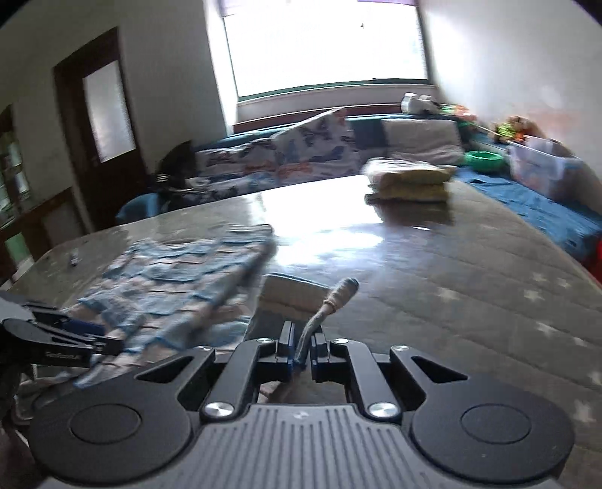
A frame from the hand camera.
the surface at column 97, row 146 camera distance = 2.16 meters.
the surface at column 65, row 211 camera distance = 2.15 meters.
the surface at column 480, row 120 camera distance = 1.82 meters.
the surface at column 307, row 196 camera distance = 0.55 meters.
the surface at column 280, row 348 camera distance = 0.10 meters.
